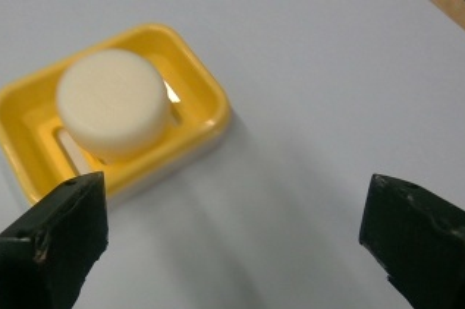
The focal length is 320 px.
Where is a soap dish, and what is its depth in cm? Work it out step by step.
Position in the image: (46, 157)
Edge pixels: (11, 165), (209, 73)
Apparent size = √((209 − 11)² + (165 − 73)²) = 218 px
Physical size ≈ 12.8 cm
Distance from the camera = focal length × physical size / apparent size = 320 × 12.8 / 218 = 18.8 cm
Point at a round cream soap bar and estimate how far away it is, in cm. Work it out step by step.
Position in the image: (112, 103)
Edge pixels: (92, 54), (134, 152)
Apparent size = √((134 − 92)² + (152 − 54)²) = 107 px
Physical size ≈ 6.5 cm
Distance from the camera = focal length × physical size / apparent size = 320 × 6.5 / 107 = 19.4 cm
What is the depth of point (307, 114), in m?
0.242
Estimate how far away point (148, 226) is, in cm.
20.4
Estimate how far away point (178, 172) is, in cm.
21.8
